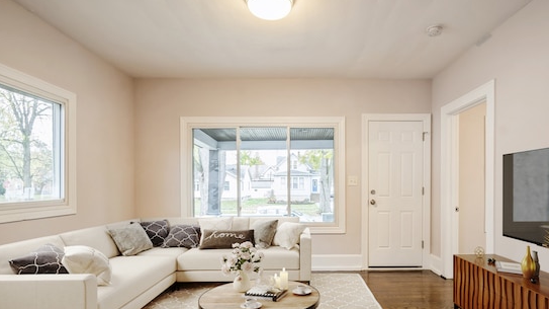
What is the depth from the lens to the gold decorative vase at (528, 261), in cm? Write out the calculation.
Edge pixels: (526, 245), (531, 279)
Actual size parallel to the image plane ~ 23.6 cm
Apparent size = sqrt((531 - 526)**2 + (279 - 245)**2) = 34 px
Focal length ~ 320 px
Depth = focal length * actual size / apparent size = 320 * 23.6 / 34 = 222.1 cm
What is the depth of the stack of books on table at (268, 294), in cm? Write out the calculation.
Edge pixels: (246, 291), (282, 296)
Actual size parallel to the image plane ~ 28.1 cm
Apparent size = sqrt((282 - 246)**2 + (296 - 291)**2) = 36 px
Depth = focal length * actual size / apparent size = 320 * 28.1 / 36 = 249.8 cm
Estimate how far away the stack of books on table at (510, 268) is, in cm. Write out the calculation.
Edge pixels: (495, 265), (521, 268)
Actual size parallel to the image plane ~ 20.4 cm
Apparent size = sqrt((521 - 495)**2 + (268 - 265)**2) = 26 px
Depth = focal length * actual size / apparent size = 320 * 20.4 / 26 = 251.1 cm
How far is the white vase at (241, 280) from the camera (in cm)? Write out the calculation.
Edge pixels: (241, 271), (241, 292)
Actual size parallel to the image plane ~ 17.5 cm
Apparent size = 292 - 271 = 21 px
Depth = focal length * actual size / apparent size = 320 * 17.5 / 21 = 266.7 cm
